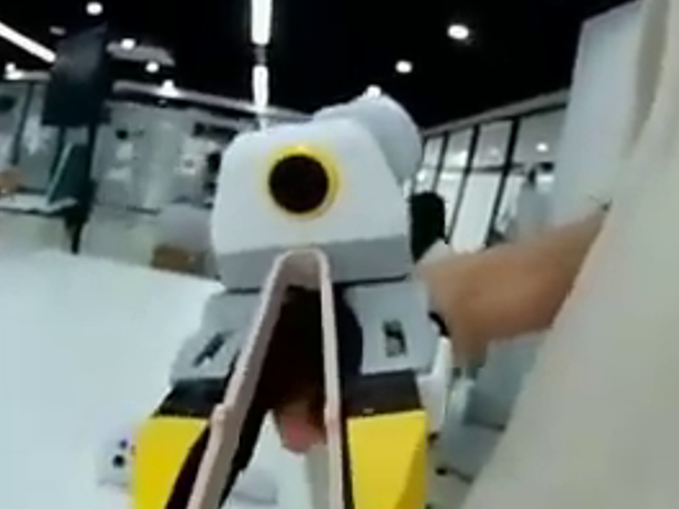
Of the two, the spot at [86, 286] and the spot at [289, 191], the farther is the spot at [86, 286].
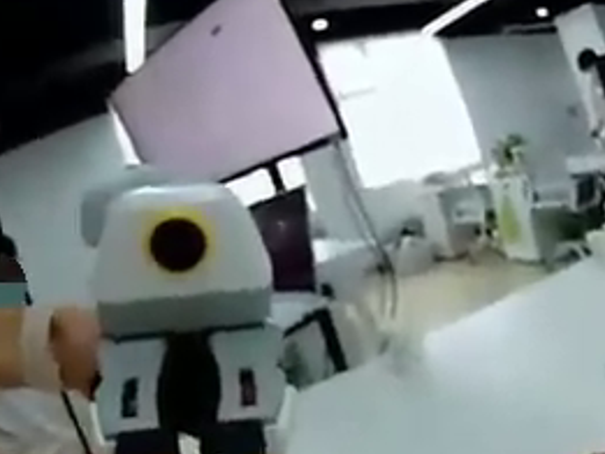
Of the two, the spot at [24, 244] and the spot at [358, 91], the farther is the spot at [358, 91].
